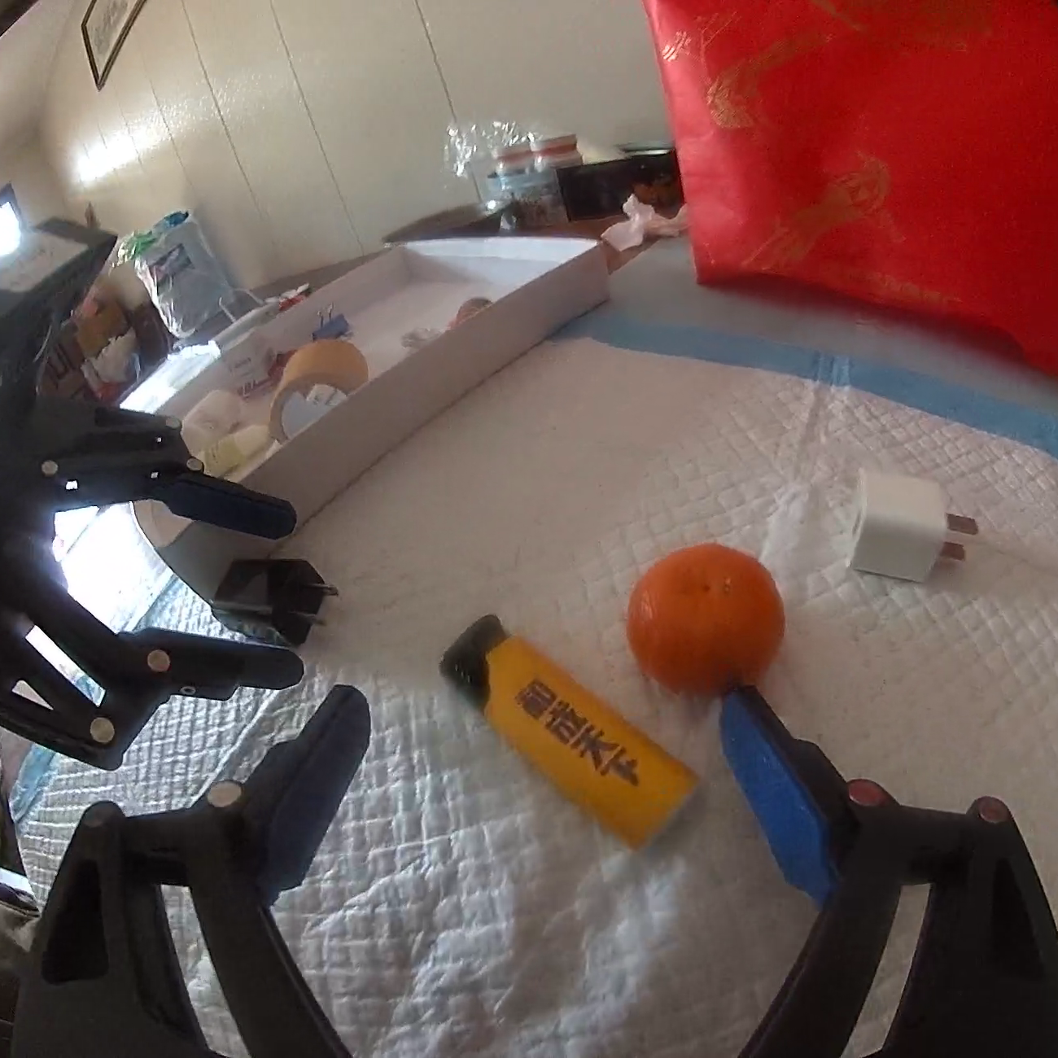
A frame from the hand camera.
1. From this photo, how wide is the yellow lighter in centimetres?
2.3 centimeters
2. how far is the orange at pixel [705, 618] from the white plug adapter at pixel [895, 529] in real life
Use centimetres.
6.7 centimeters
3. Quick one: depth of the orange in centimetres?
11.2 centimeters
